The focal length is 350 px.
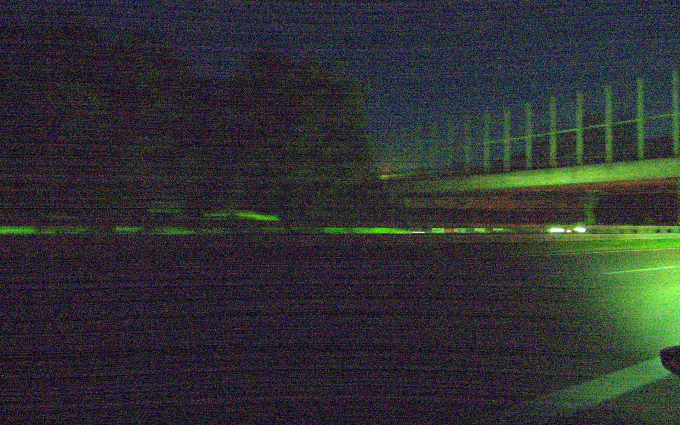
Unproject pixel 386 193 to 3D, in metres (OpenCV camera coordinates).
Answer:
(5.81, -2.74, 46.62)

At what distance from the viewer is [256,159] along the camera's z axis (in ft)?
79.1

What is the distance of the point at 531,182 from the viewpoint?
3254 centimetres

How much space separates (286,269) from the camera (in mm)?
8532

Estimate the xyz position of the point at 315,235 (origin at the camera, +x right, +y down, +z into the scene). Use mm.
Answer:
(-832, 602, 10562)

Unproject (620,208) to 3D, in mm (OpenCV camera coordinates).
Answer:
(51395, -1101, 64501)

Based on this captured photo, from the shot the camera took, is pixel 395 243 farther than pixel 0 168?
No

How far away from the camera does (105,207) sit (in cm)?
2461

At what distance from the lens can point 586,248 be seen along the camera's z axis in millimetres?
16409

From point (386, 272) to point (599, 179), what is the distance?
29122mm

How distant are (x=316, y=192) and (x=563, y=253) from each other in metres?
20.8

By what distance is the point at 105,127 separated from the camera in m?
21.2

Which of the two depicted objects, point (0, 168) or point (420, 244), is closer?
point (420, 244)

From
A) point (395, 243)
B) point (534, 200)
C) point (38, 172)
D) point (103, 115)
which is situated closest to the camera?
point (395, 243)

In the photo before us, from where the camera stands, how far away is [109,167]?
24.1 meters

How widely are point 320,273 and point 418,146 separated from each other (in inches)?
1408

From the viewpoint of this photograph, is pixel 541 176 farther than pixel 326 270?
Yes

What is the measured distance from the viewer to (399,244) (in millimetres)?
12753

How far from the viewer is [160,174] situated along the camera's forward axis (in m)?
22.4

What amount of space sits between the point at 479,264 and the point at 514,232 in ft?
20.5

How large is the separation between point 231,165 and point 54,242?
18.2 meters

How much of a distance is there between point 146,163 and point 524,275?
21.7 meters

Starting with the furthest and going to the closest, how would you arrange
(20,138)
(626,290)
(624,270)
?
(20,138) → (624,270) → (626,290)
